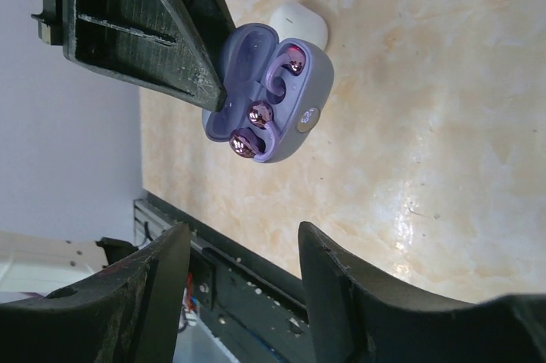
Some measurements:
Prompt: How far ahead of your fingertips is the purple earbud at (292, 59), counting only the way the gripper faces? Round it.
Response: 6 cm.

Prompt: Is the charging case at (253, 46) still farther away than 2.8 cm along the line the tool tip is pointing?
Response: Yes.

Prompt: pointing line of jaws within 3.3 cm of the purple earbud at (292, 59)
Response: No.

